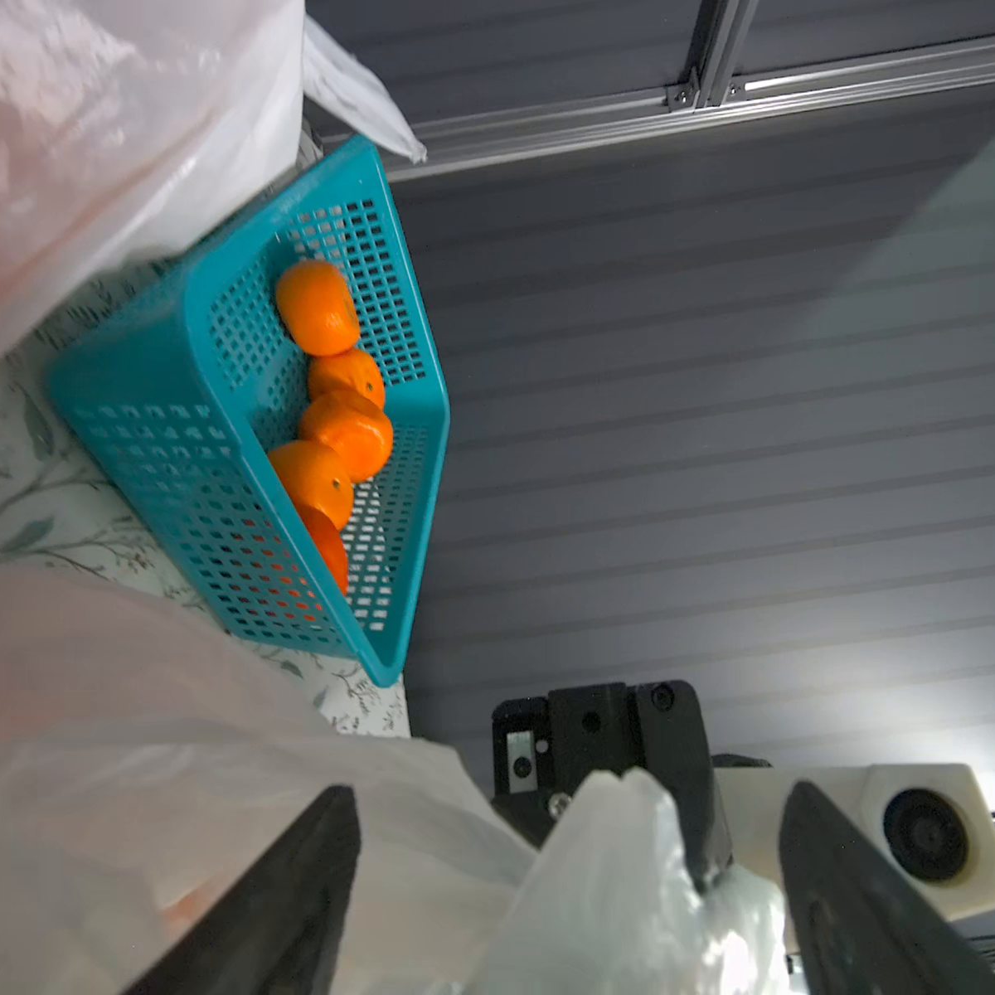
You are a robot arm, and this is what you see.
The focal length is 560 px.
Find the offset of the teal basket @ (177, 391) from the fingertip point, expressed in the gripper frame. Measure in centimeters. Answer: 16.7 left, then 1.8 up, then 17.0 forward
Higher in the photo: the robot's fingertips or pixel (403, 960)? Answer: the robot's fingertips
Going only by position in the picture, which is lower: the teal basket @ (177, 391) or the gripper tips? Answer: the gripper tips
